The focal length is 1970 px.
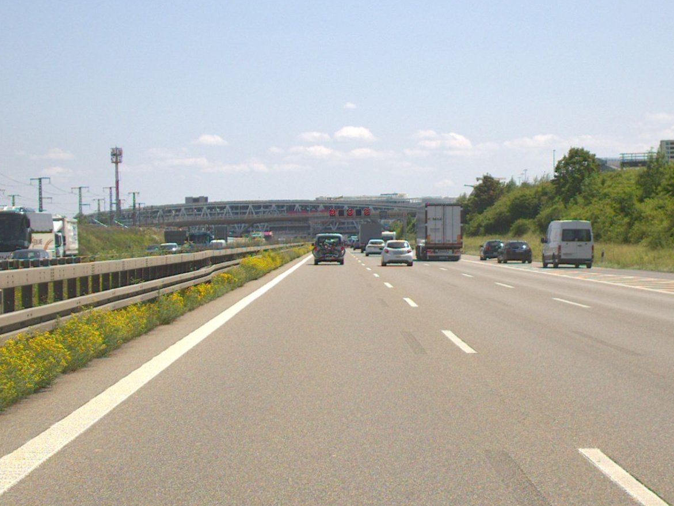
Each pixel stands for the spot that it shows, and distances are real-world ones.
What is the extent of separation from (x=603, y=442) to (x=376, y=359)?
9020mm

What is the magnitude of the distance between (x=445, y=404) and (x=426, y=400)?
0.34 m

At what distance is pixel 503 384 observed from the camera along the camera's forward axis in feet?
63.1

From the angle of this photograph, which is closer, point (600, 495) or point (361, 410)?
point (600, 495)

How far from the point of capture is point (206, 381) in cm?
1977

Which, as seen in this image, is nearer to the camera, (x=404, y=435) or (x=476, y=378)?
(x=404, y=435)

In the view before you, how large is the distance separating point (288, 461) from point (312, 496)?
5.99 feet

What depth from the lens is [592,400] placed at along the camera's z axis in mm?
17673

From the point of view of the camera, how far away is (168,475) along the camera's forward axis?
12258mm

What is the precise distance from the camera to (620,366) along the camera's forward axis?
2199 centimetres

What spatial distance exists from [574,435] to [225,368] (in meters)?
7.64

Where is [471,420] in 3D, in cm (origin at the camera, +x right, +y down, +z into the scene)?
(108, 134, 1583)

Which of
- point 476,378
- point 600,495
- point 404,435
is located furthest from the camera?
point 476,378

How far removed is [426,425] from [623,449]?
2.22 m

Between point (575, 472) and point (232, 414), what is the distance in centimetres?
447

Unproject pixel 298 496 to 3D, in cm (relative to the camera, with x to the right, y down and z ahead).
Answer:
(-22, 138, 1129)

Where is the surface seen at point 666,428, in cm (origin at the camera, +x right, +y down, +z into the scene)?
(256, 136, 1533)

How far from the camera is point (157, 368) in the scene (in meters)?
21.6

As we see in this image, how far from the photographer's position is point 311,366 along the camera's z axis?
22.0 meters

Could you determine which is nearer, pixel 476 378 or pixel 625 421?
pixel 625 421

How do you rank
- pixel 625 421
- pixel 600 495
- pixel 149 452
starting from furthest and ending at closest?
pixel 625 421 > pixel 149 452 > pixel 600 495

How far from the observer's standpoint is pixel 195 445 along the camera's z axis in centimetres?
1394

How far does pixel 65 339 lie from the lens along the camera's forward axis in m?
19.3
